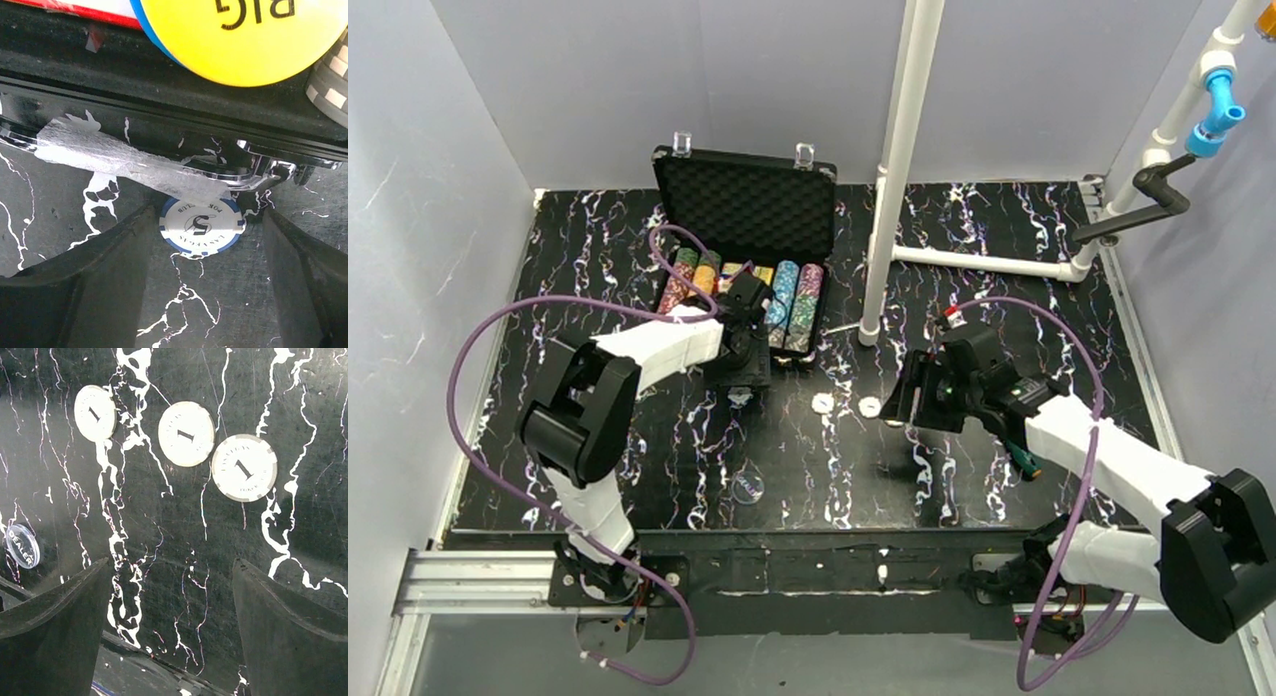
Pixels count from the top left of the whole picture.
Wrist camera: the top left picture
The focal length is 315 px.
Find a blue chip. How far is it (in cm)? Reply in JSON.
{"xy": [201, 225], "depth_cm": 15.0}
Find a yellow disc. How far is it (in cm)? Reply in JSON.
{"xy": [251, 29], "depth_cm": 7.2}
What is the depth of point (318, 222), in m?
0.153
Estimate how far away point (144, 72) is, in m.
0.077
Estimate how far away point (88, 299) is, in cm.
7.2
